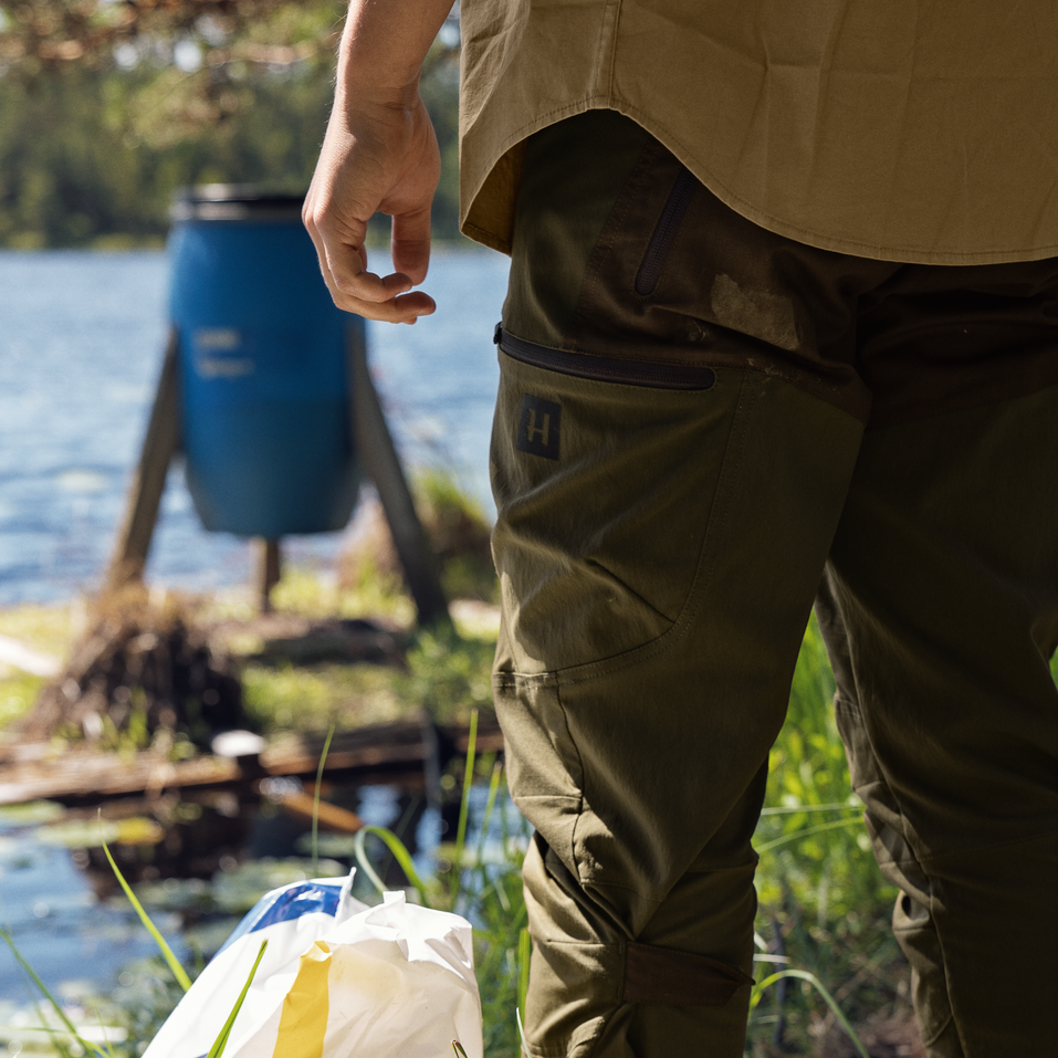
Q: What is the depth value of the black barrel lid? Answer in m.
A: around 4.8 m
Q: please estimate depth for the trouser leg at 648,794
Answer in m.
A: around 1.8 m
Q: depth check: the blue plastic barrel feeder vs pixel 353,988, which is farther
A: the blue plastic barrel feeder
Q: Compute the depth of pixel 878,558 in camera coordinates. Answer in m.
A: around 1.9 m
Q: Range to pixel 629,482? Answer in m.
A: around 1.7 m
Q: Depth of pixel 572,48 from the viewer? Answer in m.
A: around 1.7 m
